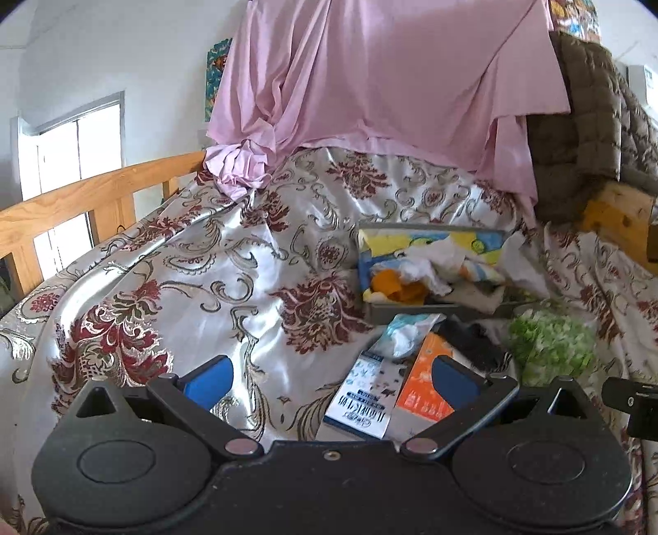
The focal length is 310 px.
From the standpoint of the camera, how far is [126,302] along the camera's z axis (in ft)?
0.890

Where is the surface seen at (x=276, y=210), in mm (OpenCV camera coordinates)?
(-121, -163, 655)

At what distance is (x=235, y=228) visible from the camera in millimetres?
520

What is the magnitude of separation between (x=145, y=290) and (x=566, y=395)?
0.349 m

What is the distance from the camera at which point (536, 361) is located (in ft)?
0.985

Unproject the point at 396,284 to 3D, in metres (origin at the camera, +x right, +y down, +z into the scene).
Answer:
(0.089, 0.001, 0.426)

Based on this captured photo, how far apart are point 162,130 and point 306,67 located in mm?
723

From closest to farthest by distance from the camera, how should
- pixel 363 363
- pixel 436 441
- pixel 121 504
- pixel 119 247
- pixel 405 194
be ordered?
pixel 121 504
pixel 436 441
pixel 363 363
pixel 119 247
pixel 405 194

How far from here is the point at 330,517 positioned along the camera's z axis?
0.041m

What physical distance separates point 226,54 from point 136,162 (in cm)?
67.6

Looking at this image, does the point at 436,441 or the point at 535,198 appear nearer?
the point at 436,441

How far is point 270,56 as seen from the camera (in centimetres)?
92.9

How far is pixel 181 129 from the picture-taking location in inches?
44.16

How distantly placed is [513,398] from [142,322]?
0.959 ft

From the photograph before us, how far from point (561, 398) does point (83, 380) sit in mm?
317

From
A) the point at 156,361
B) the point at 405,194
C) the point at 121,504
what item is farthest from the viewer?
the point at 405,194

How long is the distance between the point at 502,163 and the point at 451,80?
1.424ft

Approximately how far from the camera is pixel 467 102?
3.005 ft

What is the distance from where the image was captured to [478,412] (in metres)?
0.071

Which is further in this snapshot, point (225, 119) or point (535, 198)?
point (225, 119)

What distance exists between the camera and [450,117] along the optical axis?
94.4 cm

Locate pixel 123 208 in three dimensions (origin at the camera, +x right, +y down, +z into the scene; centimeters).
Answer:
(-40.8, -14.9, 49.0)

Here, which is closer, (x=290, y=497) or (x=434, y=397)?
(x=290, y=497)
